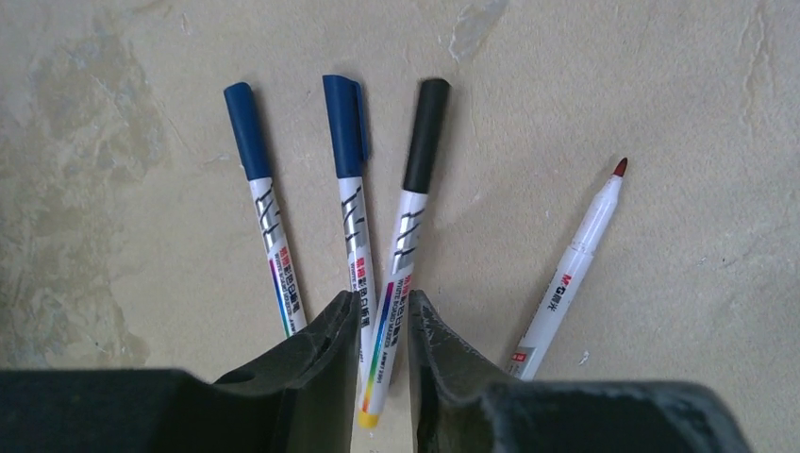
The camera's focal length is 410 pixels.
Operator: Lateral offset direction of the white pen at pixel (575,260) relative to the TCP: left or right? Reply in plain English.
Robot: The side of the gripper that the white pen at pixel (575,260) is on is the right.
Operator: Lateral offset direction of the black pen cap at pixel (434,87) relative to the TCP: left or right? Reply in plain English.
Robot: The side of the gripper that the black pen cap at pixel (434,87) is on is the right.
Operator: How far forward until the jaws are level with the black pen cap at pixel (434,87)? Reply in plain English.
Robot: Counting only the direction the gripper points, the black pen cap at pixel (434,87) is ahead of the jaw tips by 5.7cm.
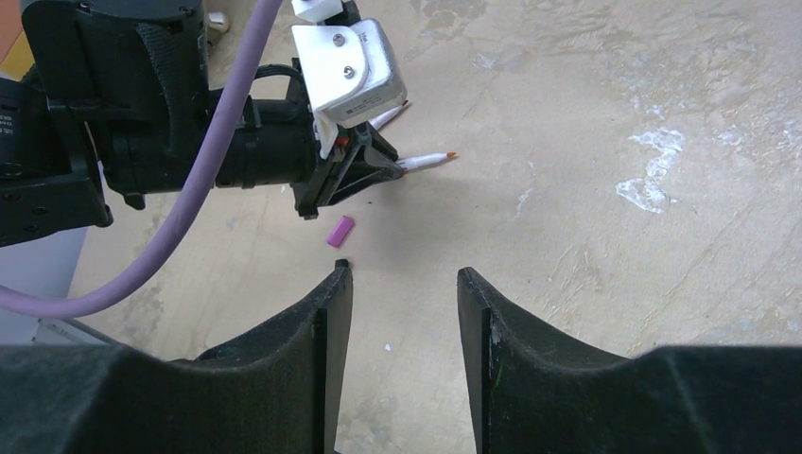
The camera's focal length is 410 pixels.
Operator: How far forward until the jaws are level with the white pen at pixel (410,165)? Reply in plain English.
Robot: Counting only the direction the gripper points, the white pen at pixel (410,165) is ahead of the jaw tips by 19.4cm.
